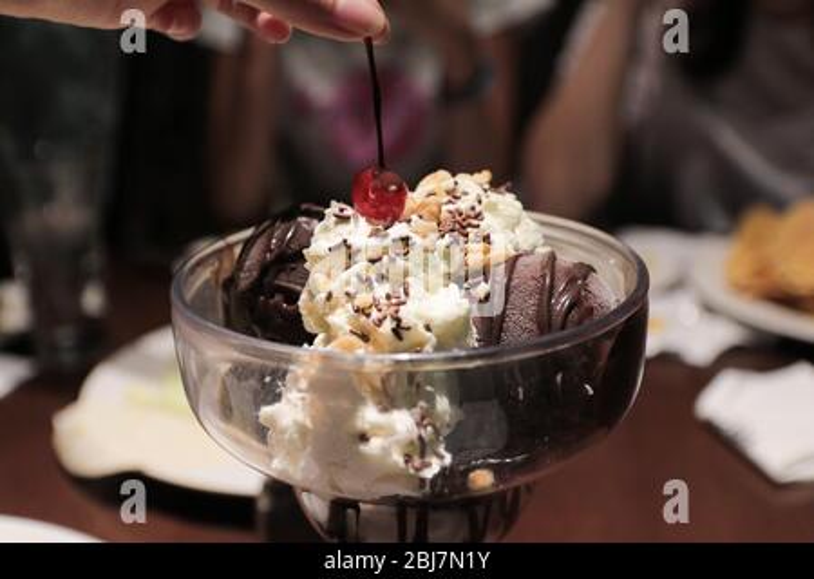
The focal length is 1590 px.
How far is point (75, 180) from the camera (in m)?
0.92
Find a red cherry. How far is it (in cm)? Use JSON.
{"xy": [378, 196], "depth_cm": 54.0}
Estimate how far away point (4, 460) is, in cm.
75.4
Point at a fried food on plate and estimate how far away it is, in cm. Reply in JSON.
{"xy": [755, 254], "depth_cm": 93.4}
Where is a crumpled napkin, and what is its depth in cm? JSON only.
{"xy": [691, 330], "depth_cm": 87.3}
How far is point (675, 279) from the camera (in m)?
0.96
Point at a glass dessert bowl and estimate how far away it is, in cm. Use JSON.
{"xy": [425, 395], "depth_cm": 49.6}
